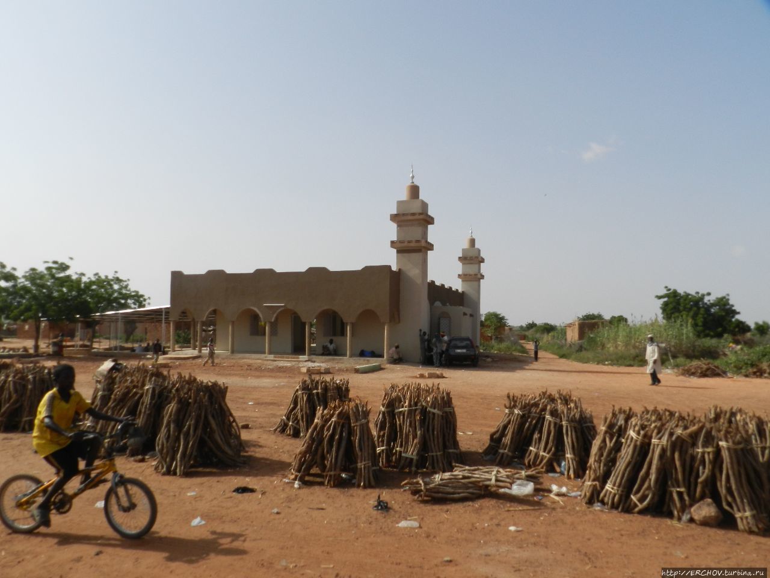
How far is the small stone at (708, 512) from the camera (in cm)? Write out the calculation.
Opposite edges: (689, 513), (721, 513)
Physical size ≈ 30.0 cm
Size in the image = 721 − 689 = 32 px
Focal length ≈ 570 px
Distance from the camera = focal length × physical size / size in the image = 570 × 30.0 / 32 = 534.4 cm
